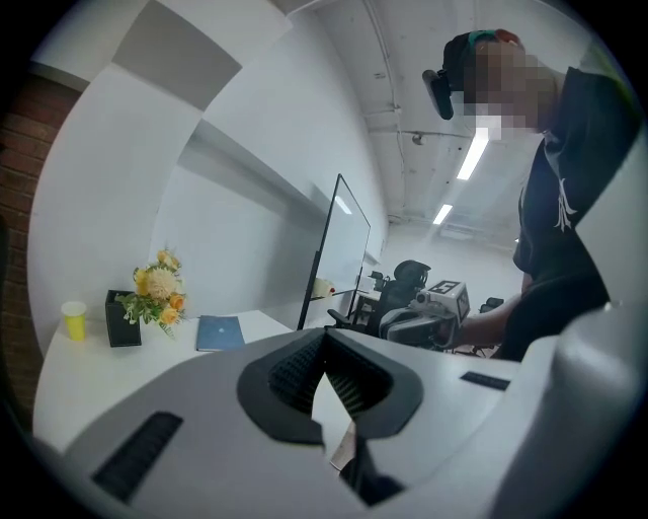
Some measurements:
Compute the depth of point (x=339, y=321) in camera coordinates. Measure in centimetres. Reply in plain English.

In this image, the depth of point (x=339, y=321) is roughly 112.6 centimetres.

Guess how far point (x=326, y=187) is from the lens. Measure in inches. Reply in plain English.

Along the camera's viewing axis, point (x=326, y=187) is 47.5 inches out.

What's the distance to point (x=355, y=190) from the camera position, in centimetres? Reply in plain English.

The distance between the lens and point (x=355, y=190) is 184.9 centimetres.

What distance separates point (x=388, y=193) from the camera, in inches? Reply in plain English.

The range from the camera to point (x=388, y=193) is 148.7 inches.

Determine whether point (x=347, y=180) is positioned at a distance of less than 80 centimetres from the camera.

no

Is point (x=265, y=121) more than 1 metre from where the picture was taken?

no

